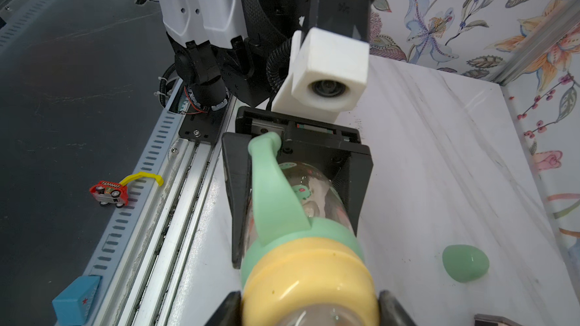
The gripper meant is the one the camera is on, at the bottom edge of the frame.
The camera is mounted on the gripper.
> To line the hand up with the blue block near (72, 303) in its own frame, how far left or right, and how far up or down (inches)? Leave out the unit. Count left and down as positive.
(11.5, 6.4)
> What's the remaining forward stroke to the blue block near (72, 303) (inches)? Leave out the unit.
4.6
